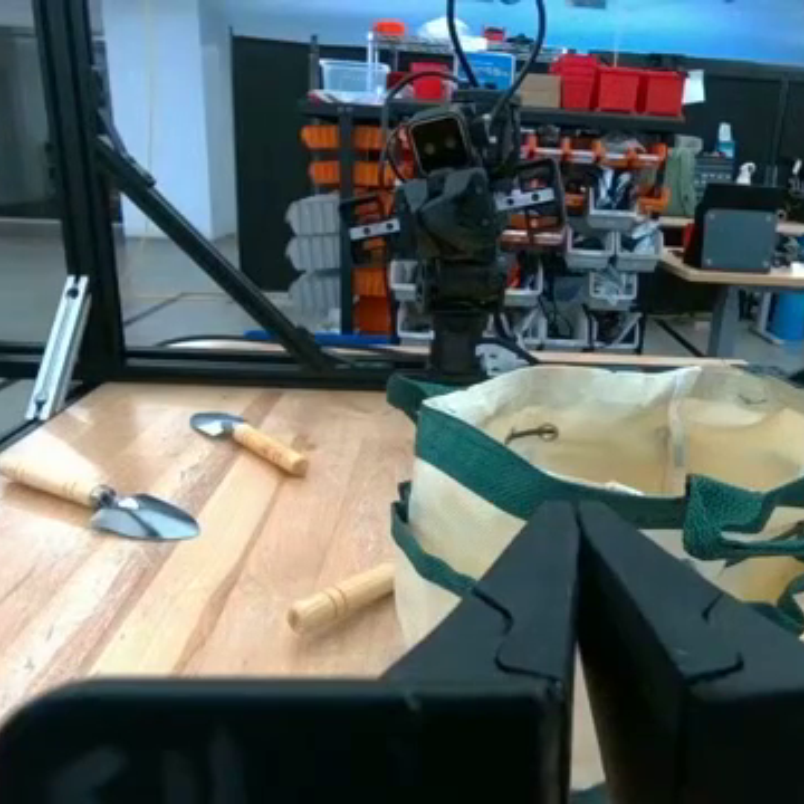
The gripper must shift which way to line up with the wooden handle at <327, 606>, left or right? left
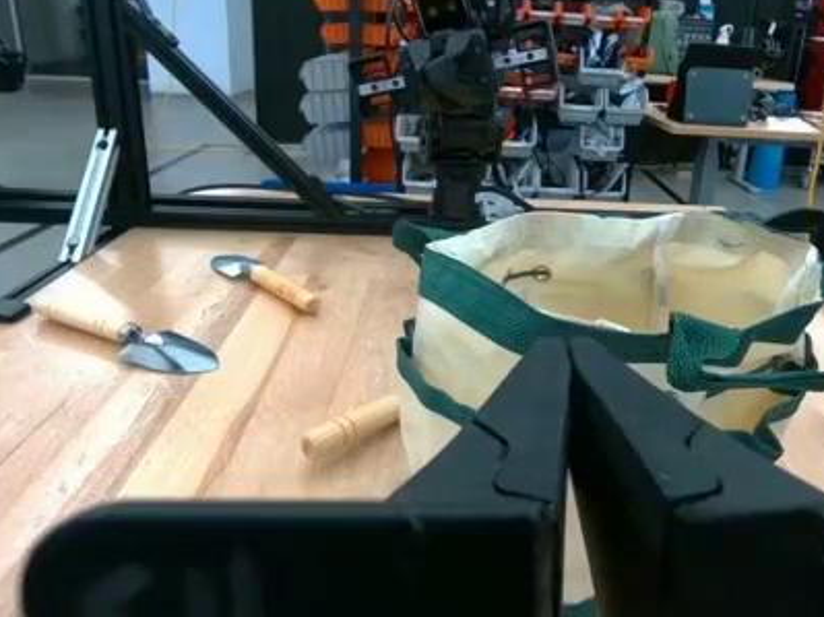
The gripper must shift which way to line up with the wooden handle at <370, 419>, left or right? left
